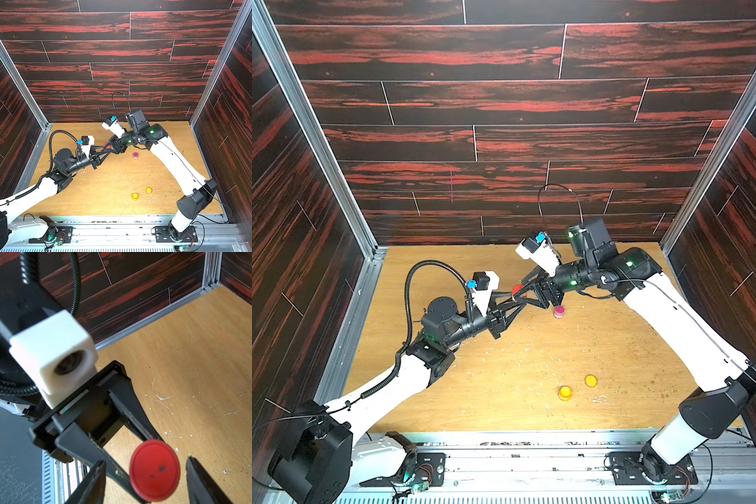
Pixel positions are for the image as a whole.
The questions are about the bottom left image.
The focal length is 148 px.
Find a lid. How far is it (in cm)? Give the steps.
Location: (154, 472)
Edges: (129, 470), (180, 470)
Size in the image = 180 - 129 = 51 px
Physical size ≈ 3.3 cm
Depth = focal length * physical size / size in the image = 148 * 3.3 / 51 = 9.6 cm
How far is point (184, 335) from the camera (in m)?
0.558
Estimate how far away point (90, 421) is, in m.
0.143
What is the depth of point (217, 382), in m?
0.445
